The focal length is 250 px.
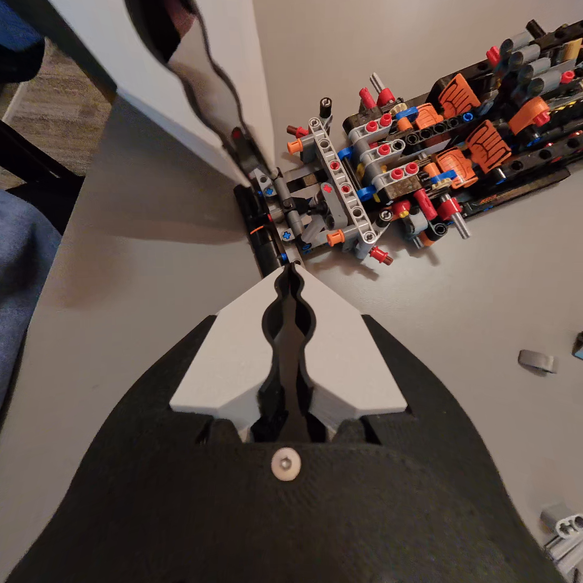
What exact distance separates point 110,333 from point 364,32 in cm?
29.7

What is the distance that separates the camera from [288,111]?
0.190 m

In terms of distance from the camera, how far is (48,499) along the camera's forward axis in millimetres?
147

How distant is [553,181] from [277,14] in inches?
9.73

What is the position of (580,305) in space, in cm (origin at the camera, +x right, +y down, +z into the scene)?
(16.3, 0.8, 14.3)

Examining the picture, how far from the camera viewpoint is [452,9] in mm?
195

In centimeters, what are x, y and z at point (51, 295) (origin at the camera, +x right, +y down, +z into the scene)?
(-17.2, 0.3, 17.6)

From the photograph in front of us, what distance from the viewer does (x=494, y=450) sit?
132 mm

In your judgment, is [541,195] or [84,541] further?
[541,195]

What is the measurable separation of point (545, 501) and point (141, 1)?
299 millimetres

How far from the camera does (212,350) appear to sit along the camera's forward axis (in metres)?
0.079

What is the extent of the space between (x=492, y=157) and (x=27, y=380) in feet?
1.034

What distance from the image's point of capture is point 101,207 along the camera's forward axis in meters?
0.188

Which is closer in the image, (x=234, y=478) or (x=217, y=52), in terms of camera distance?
(x=234, y=478)

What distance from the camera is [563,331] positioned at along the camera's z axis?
5.56 inches

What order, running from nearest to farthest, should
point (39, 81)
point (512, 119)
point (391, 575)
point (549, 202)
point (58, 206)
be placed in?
1. point (391, 575)
2. point (512, 119)
3. point (549, 202)
4. point (58, 206)
5. point (39, 81)

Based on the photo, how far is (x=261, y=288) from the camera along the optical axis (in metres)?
0.110
